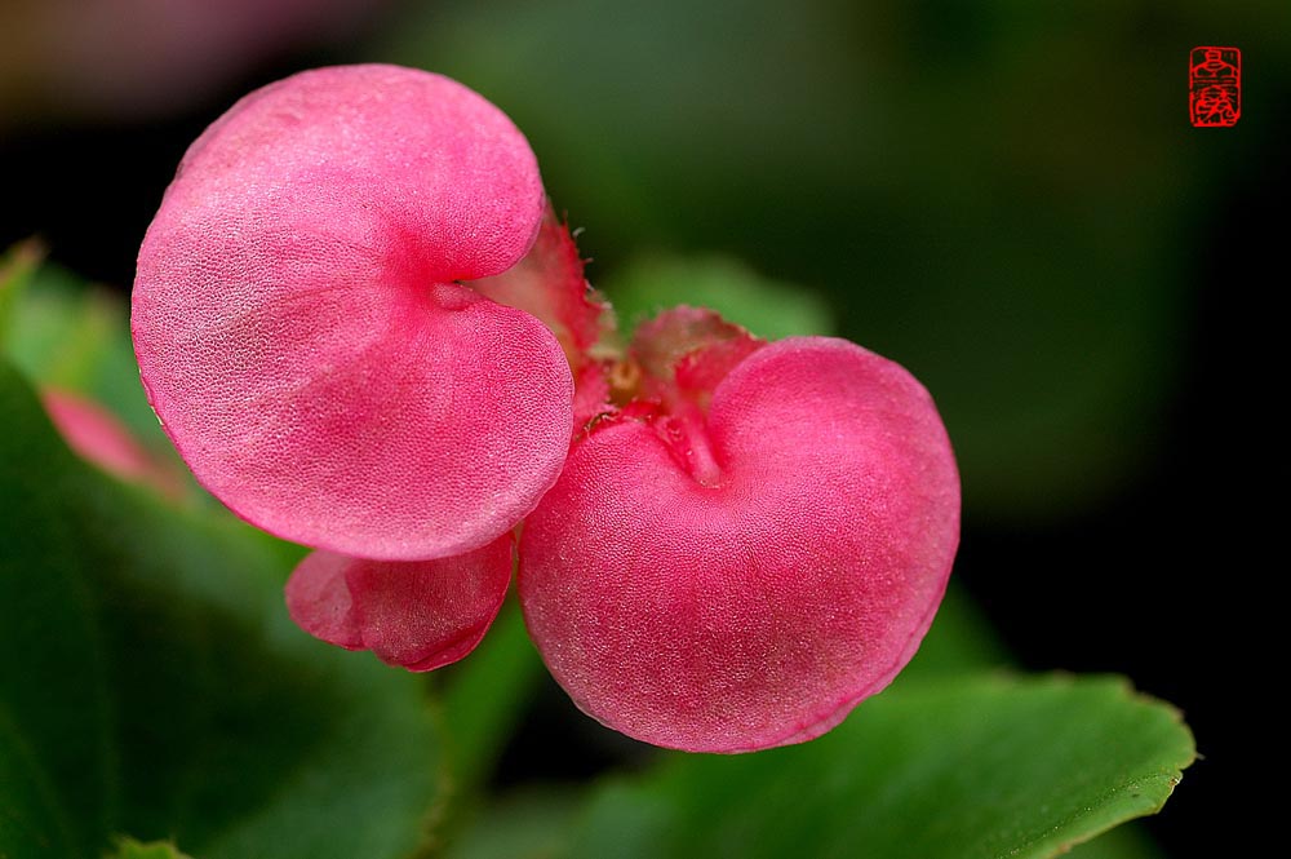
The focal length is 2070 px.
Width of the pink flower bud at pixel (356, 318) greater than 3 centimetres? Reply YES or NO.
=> NO
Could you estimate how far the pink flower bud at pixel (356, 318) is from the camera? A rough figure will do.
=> 5 centimetres
